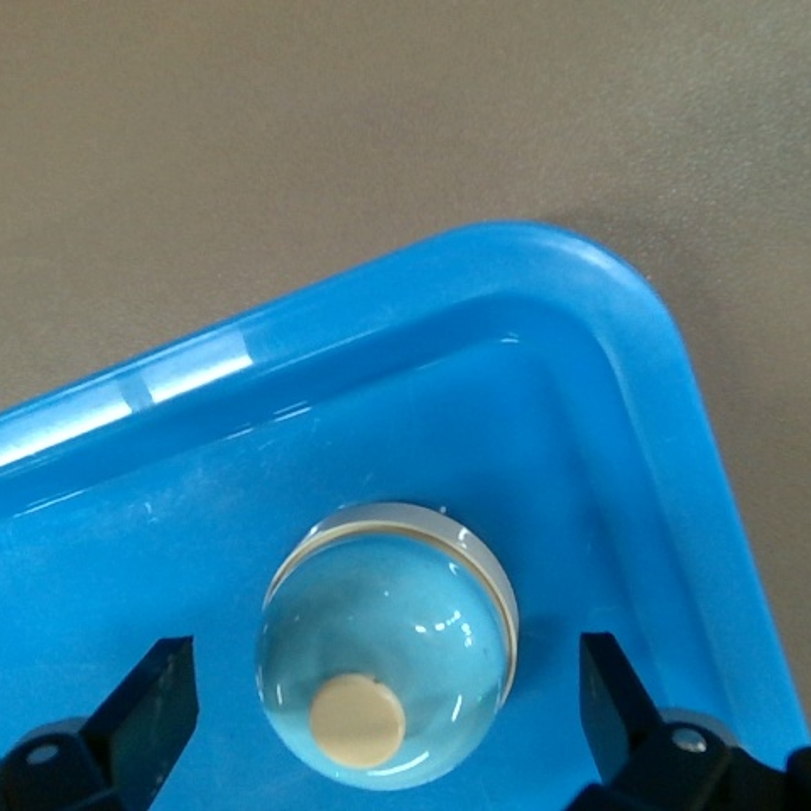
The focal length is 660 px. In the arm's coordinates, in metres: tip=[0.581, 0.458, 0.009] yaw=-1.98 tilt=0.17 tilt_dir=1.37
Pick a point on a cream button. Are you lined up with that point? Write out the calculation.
Cream button: at (355, 717)
Going straight down, the gripper lands at: (386, 646)
Error right in the picture: about 0.002 m
Error up in the picture: about 0.003 m
Picture right, in the arm's axes = (cos(yaw), sin(yaw)) = (cos(-1.98), sin(-1.98)) = (-0.398, -0.917)
Picture up, in the arm's axes = (-sin(yaw), cos(yaw)) = (0.917, -0.398)
Move = error right * picture right + error up * picture up = 0.002 * (-0.398, -0.917) + 0.003 * (0.917, -0.398) = (0.002, -0.003) m
Target = tip + move = (0.581, 0.458) + (0.002, -0.003) = (0.583, 0.455) m
Distance to move = sqrt(0.002^2 + (-0.003)^2) = 0.004 m
Lined up (within 0.02 m)? 0.004 < 0.02, so yes
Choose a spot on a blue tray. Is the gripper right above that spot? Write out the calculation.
Blue tray: at (490, 375)
Going straight down, the gripper lands at: (386, 646)
Error right in the picture: about 0.025 m
Error up in the picture: about 0.068 m
Picture right, in the arm's axes = (cos(yaw), sin(yaw)) = (cos(-1.98), sin(-1.98)) = (-0.398, -0.917)
Picture up, in the arm's axes = (-sin(yaw), cos(yaw)) = (0.917, -0.398)
Move = error right * picture right + error up * picture up = 0.025 * (-0.398, -0.917) + 0.068 * (0.917, -0.398) = (0.052, -0.050) m
Target = tip + move = (0.581, 0.458) + (0.052, -0.050) = (0.633, 0.408) m
Distance to move = sqrt(0.052^2 + (-0.050)^2) = 0.072 m
Lined up (within 0.02 m)? 0.072 >= 0.02, so no
